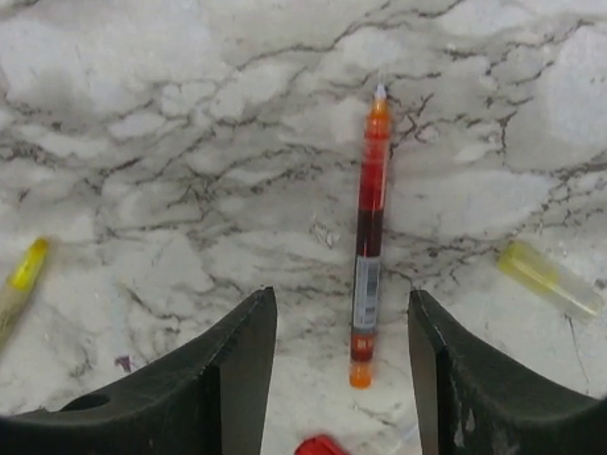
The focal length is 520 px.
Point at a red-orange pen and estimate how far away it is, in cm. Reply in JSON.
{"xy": [378, 129], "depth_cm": 18.2}
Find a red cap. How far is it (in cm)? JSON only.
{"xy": [319, 453], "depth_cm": 22.6}
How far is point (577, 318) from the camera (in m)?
0.200
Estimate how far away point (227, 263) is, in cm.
21.4
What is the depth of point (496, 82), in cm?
17.9
